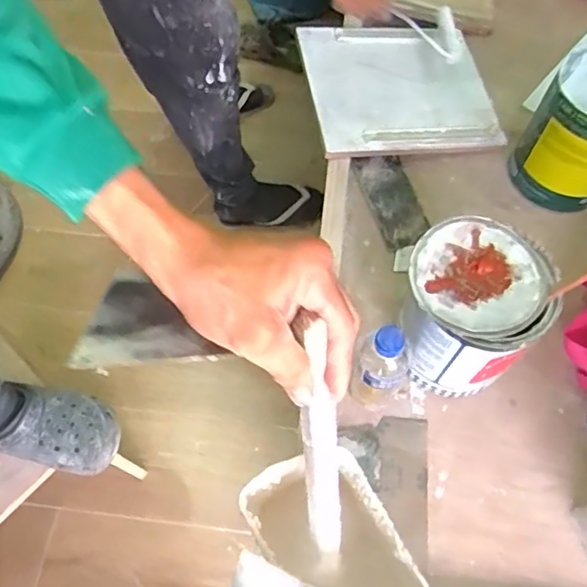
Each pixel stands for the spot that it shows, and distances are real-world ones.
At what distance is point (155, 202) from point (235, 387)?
83.0 cm

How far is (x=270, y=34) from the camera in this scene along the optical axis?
4.986 feet

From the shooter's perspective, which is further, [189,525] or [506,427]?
[189,525]

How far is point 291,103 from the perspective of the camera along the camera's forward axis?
1.50 metres

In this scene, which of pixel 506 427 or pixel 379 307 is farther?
pixel 379 307

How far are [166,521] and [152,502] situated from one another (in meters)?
0.04

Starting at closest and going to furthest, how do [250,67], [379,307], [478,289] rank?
[478,289]
[379,307]
[250,67]

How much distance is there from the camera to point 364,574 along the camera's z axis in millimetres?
603

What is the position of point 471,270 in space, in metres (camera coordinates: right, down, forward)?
(0.204, -0.026, 0.630)

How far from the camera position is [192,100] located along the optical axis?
0.96 m

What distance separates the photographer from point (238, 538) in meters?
1.01

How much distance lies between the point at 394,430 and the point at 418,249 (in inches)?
10.37

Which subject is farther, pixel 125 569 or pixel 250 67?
pixel 250 67

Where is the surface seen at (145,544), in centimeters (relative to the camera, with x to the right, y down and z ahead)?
(-26.9, 45.7, 100.1)

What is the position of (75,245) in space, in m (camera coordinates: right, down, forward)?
(-0.490, -0.109, 1.236)

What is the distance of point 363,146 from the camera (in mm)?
897

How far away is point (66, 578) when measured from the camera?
964mm

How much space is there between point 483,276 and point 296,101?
3.343ft

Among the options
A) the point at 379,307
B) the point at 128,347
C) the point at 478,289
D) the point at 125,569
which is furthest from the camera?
the point at 125,569

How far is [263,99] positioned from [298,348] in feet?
4.24

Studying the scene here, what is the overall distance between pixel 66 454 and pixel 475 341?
545mm

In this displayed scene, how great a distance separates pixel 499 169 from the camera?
0.92 meters

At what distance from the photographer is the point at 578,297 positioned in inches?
32.37
